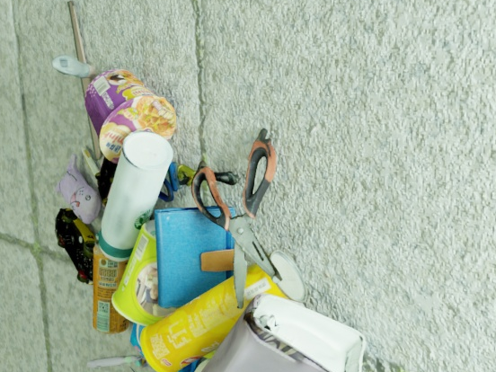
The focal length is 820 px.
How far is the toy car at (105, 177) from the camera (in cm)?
121.7
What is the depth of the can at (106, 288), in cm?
128.4
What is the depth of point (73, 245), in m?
1.33
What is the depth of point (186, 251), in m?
1.05
